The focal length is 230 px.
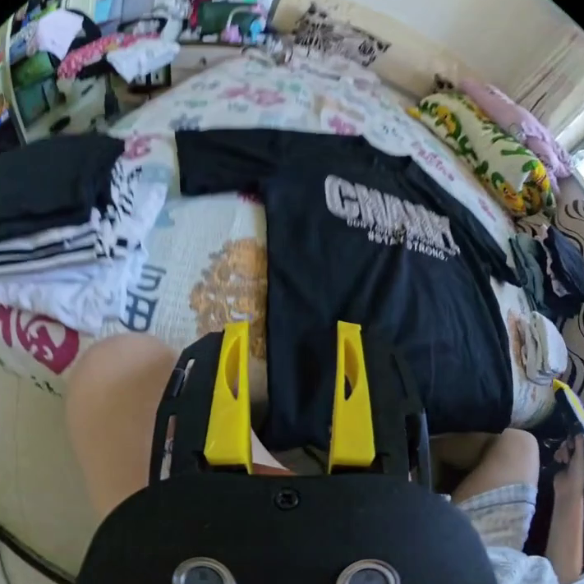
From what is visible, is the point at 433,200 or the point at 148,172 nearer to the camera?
the point at 148,172

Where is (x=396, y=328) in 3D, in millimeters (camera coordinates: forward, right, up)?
(341, 166, -55)

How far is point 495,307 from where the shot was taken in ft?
1.461

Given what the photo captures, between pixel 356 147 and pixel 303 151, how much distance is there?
0.190 metres

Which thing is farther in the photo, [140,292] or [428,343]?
[428,343]

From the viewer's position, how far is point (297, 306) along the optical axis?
31.7 centimetres

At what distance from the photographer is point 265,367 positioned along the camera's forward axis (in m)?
0.278

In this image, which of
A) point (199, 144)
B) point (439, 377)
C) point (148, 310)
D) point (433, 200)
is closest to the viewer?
point (148, 310)

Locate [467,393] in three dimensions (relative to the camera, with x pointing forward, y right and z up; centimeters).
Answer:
(34.0, 34.4, -18.8)

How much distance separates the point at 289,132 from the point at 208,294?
47.7 cm

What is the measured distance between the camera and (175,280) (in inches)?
11.33

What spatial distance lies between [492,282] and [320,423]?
64.6 cm

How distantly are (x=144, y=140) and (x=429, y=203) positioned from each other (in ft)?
2.403

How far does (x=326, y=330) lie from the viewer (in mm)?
313

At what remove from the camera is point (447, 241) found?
1.646 ft

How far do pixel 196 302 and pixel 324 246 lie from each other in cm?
21.9

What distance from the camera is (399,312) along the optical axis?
1.167ft

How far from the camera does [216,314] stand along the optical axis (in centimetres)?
28.6

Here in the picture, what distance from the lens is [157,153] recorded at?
39.1 cm

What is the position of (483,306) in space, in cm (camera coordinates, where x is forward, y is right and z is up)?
(43.7, 45.7, -2.3)

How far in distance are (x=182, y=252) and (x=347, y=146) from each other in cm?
52.1

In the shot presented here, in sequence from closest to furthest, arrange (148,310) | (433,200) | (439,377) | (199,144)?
(148,310)
(439,377)
(199,144)
(433,200)

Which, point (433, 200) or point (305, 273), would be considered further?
point (433, 200)
